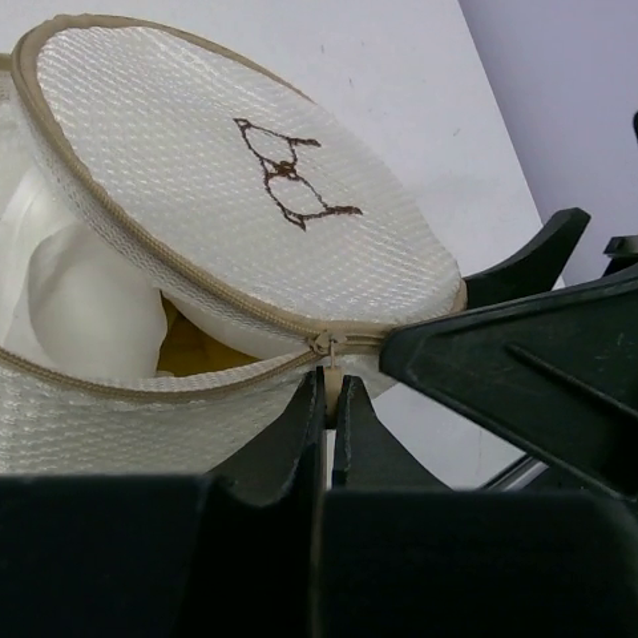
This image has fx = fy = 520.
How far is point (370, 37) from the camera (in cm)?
51.1
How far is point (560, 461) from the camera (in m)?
0.143
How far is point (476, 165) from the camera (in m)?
0.578
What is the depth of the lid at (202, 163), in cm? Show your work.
Actual span ≈ 13.2 cm
Edge pixels: (43, 24), (385, 324)
Span in the image = sqrt((385 - 43)^2 + (324 - 24)^2) = 455 px
Depth = focal length * actual span / span in the image = 520 * 13.2 / 455 = 15.1 cm
